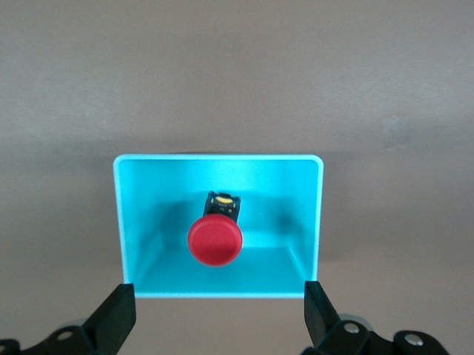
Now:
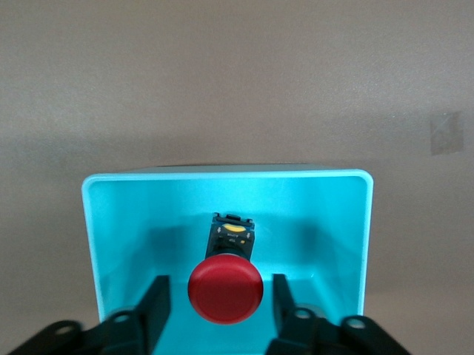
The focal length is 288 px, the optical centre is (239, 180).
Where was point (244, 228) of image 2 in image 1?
[232, 201]
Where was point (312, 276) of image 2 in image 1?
[287, 244]
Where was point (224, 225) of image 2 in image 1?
[216, 197]
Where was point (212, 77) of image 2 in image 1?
[210, 83]
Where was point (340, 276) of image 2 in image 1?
[304, 238]
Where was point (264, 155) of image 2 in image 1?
[250, 146]
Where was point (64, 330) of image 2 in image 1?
on the gripper
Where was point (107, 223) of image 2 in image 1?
[129, 192]
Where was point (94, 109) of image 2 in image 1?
[117, 107]
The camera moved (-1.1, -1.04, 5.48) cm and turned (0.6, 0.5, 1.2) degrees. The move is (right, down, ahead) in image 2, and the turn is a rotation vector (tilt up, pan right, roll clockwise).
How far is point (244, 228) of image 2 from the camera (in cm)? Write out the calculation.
In image 1: (232, 201)
Lens distortion: small
Corrected for the turn = (232, 201) rotated by (-0.6, -0.5, -1.2) degrees = (230, 204)
Shift in y = 204 − 228 = -24 px
Pixels from centre = 204 − 180 = 24 px
Depth = (focal length × move down − pixels from centre × move ahead) ÷ shift = (288 × (-1.04) − 24 × 5.48) ÷ (-24) = (-299.52 − 131.52) ÷ (-24) = -431.04 ÷ (-24) = 18.0 cm
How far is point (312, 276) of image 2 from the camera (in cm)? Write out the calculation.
In image 1: (287, 244)
Lens distortion: small
Corrected for the turn = (287, 244) rotated by (-0.6, -0.5, -1.2) degrees = (286, 246)
Shift in y = 246 − 276 = -30 px
Pixels from centre = 246 − 180 = 66 px
Depth = (focal length × move down − pixels from centre × move ahead) ÷ shift = (288 × (-1.04) − 66 × 5.48) ÷ (-30) = (-299.52 − 361.68) ÷ (-30) = -661.2 ÷ (-30) = 22.0 cm
